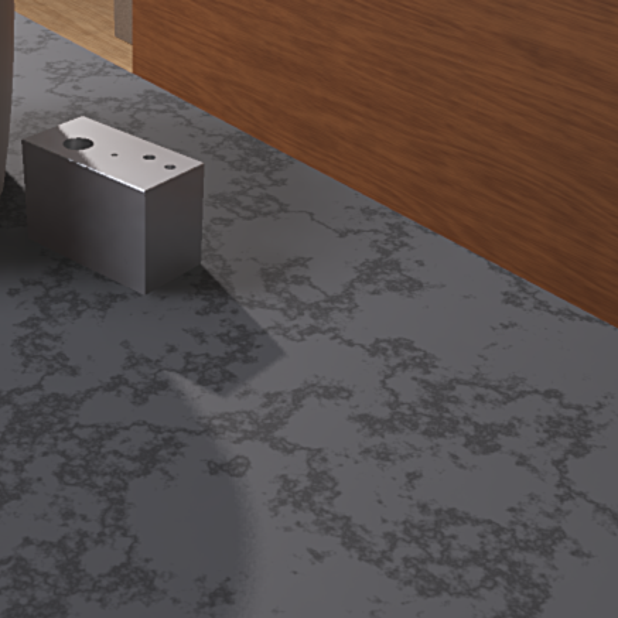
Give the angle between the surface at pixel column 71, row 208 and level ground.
90°.
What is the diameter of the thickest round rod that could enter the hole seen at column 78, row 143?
19 millimeters.
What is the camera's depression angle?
32°.
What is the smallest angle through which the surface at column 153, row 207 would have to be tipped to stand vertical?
0°.
